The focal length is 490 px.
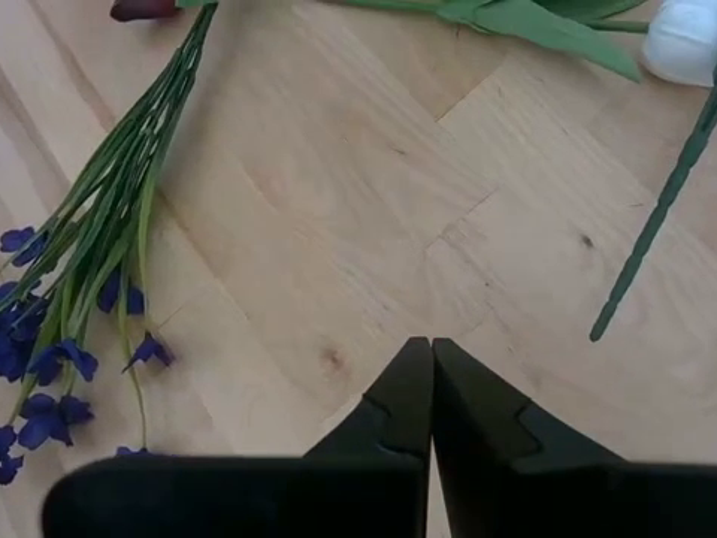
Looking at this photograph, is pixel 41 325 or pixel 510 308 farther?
pixel 41 325

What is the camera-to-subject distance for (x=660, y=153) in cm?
20.4

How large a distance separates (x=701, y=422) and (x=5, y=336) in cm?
32.1

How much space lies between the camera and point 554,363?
0.676 feet

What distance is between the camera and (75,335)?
0.842 ft

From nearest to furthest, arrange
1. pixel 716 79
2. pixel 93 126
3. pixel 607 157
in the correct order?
pixel 716 79 < pixel 607 157 < pixel 93 126

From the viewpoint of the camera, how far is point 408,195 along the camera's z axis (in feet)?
0.78

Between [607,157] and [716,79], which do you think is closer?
[716,79]

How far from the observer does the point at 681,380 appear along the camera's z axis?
0.622 ft

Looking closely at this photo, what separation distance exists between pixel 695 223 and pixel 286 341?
19.6 centimetres

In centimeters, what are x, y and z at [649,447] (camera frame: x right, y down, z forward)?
(12.0, 7.4, 19.0)

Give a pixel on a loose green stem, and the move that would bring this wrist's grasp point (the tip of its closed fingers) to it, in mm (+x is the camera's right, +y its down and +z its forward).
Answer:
[662,211], offset (115, -44, 92)

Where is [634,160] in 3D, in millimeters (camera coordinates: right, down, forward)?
(123, -48, 207)

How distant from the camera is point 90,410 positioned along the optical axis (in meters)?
0.28

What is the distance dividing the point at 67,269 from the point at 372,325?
0.17m

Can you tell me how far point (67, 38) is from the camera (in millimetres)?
326

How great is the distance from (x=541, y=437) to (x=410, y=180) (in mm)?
190

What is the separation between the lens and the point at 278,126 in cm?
26.7
